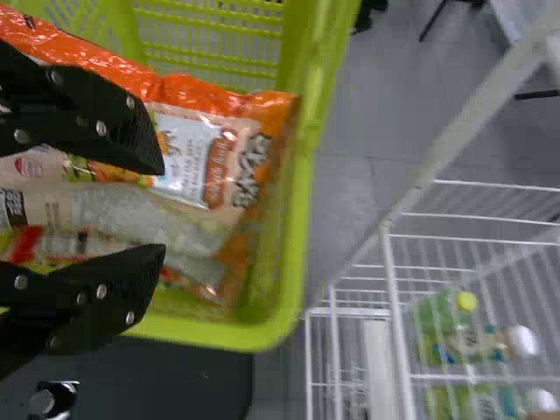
**Quick one: the spot at pixel (x=229, y=339) nearer the lens than the green basket at pixel (x=298, y=192)? Write 1 for yes and 0 for no.**
1

**Checking: how far is the spot at pixel (x=39, y=284) from my camera right now? Measure in centimetres.**
10.6

**From the camera's point of view, is the spot at pixel (x=3, y=297) or the spot at pixel (x=248, y=346) farther away?**
spot at pixel (x=248, y=346)

**Tell me how far into the scene the spot at pixel (x=122, y=312) sits, measured from the camera. Measure in centimetres.**
13.8

